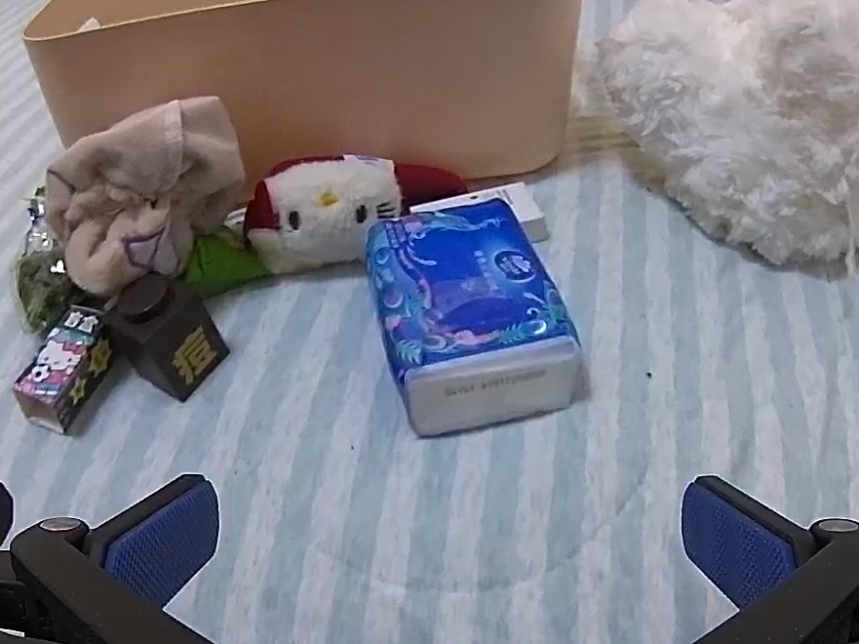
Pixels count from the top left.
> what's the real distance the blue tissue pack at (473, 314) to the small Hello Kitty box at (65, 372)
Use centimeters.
16.7 cm
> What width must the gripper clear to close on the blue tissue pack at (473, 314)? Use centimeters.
7.0 cm
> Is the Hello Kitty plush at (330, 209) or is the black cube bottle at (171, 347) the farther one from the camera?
the Hello Kitty plush
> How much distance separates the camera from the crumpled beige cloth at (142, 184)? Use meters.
0.272 m
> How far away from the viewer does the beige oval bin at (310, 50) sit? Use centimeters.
30.9 cm
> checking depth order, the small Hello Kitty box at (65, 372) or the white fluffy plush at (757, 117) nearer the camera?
the small Hello Kitty box
